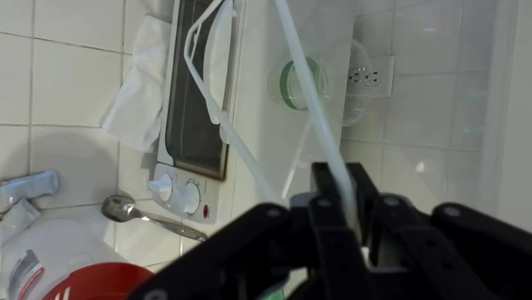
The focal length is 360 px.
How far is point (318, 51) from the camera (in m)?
0.52
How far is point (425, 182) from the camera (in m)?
0.57
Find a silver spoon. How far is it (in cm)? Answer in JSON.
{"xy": [120, 209], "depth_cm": 52.8}
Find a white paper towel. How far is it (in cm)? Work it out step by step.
Pixel: (131, 119)
Endpoints: (123, 143), (170, 31)
Size in pixels = √((170 - 123)² + (143 - 31)²) = 121 px
Real size ≈ 18.6 cm
Depth = focal length · real size / size in pixels = 360 · 18.6 / 121 = 55.3 cm
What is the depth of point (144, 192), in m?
0.57
